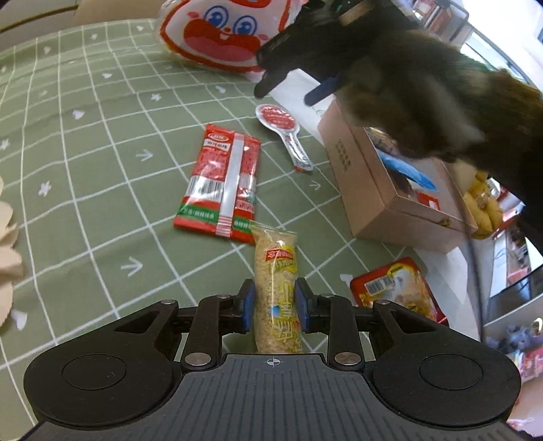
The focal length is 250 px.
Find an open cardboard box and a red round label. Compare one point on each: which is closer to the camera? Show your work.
Open cardboard box: pixel (390, 190), depth ≈ 21.0 cm
Red round label: pixel (277, 117), depth ≈ 30.2 cm
Depths: 21.0 < 30.2
Closer to the camera: open cardboard box
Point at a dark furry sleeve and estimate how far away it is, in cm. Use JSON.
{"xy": [424, 95], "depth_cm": 12.0}
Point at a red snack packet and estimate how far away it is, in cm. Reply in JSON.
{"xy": [219, 185], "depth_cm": 21.1}
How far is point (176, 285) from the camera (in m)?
0.16
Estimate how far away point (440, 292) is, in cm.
26.5
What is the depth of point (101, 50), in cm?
29.0
